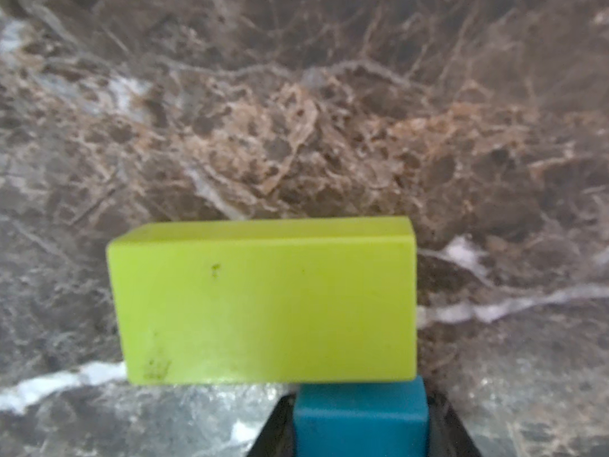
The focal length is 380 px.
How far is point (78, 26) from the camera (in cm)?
8.0
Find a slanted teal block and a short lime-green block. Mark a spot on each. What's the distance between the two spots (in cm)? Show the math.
Slanted teal block: at (361, 424), depth ≈ 7.9 cm
Short lime-green block: at (257, 300), depth ≈ 7.3 cm
Gap in the image plane ≈ 3.2 cm
Depth gap = 7.9 - 7.3 = 0.6 cm
Distance = √(gap in the image plane² + depth gap²) = √(3.2² + 0.6²) = 3.3 cm
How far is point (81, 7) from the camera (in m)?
0.08
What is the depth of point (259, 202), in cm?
8.6
